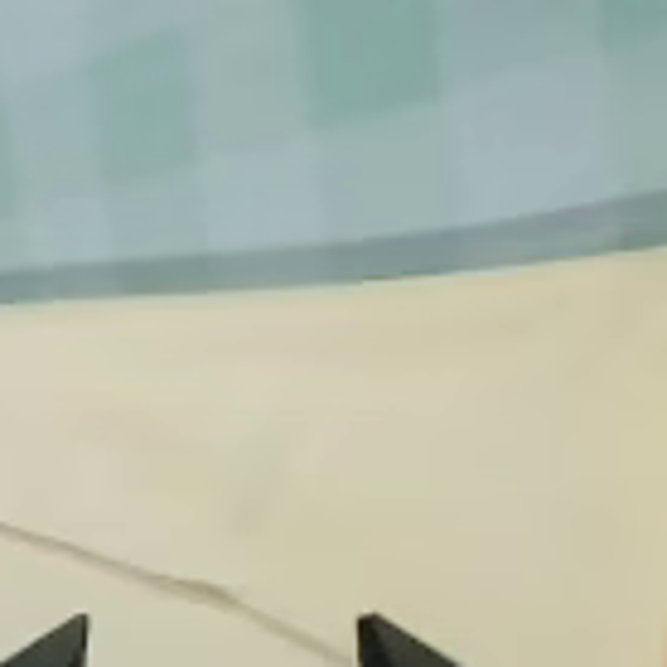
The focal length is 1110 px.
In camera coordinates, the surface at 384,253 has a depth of 289 millimetres.
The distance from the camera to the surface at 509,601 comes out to 282 millimetres.
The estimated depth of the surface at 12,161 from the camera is 360 millimetres.
